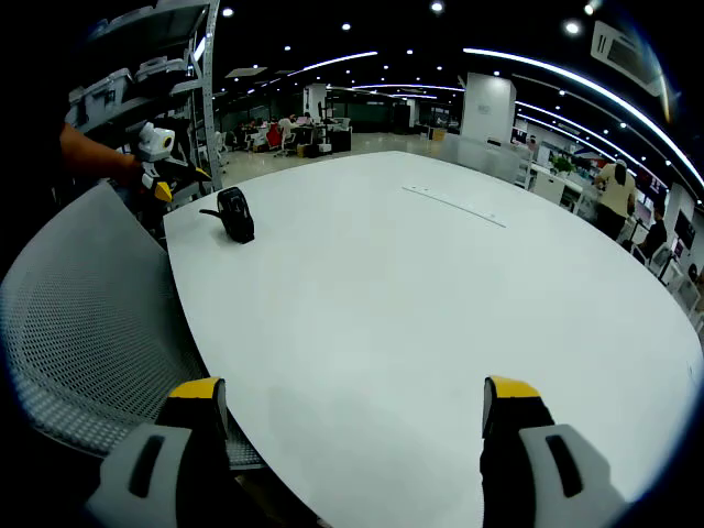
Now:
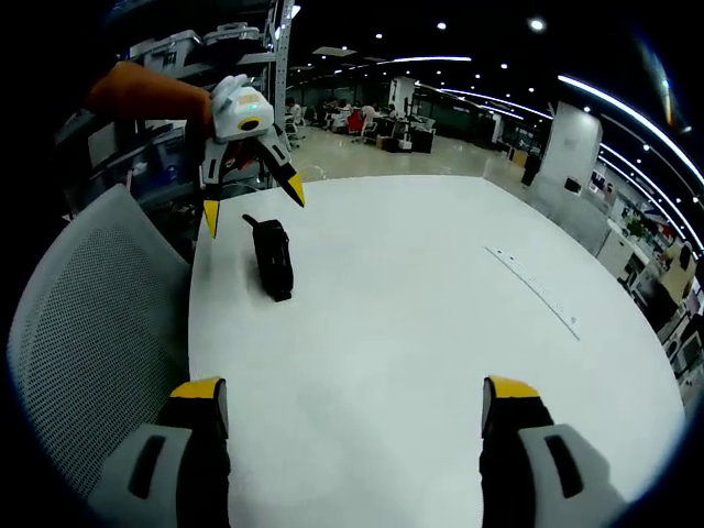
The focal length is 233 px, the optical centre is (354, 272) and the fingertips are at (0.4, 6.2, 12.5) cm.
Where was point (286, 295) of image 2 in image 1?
[250, 237]
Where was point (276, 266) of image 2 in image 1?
[239, 214]
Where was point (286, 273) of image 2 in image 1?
[248, 222]
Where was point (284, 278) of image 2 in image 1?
[246, 226]
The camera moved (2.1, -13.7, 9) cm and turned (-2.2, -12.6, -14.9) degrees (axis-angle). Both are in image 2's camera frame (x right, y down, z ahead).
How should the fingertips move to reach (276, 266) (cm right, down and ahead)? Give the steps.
Match in image 1: (239, 214)
Lens distortion: too large to triangulate
Estimated depth: about 29.2 cm
Right of the camera: about -10.2 cm
Down from the camera: about -0.7 cm
From the fingertips = (right, down, depth) - fingertips = (-10.2, -0.7, 29.2) - (0.4, 6.2, 12.5) = (-10.6, -6.9, 16.7) cm
Between the fingers? no
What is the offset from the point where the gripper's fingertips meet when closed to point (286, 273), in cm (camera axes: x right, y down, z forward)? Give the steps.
Match in image 1: (248, 222)
Lens distortion: too large to triangulate
Estimated depth: about 30.0 cm
Right of the camera: about -9.0 cm
Down from the camera: about 0.1 cm
From the fingertips = (right, down, depth) - fingertips = (-9.0, 0.1, 30.0) - (0.4, 6.2, 12.5) = (-9.4, -6.1, 17.5) cm
Between the fingers? no
